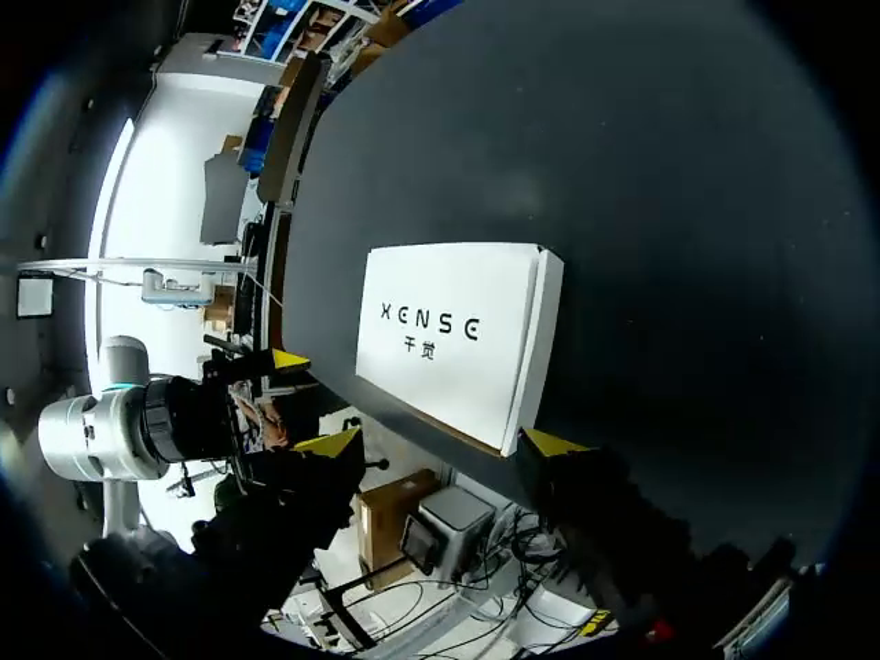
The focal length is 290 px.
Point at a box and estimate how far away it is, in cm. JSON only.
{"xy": [454, 336], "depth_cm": 20.4}
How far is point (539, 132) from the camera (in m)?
0.196
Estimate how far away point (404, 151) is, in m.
0.323
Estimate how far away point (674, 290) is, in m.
0.137
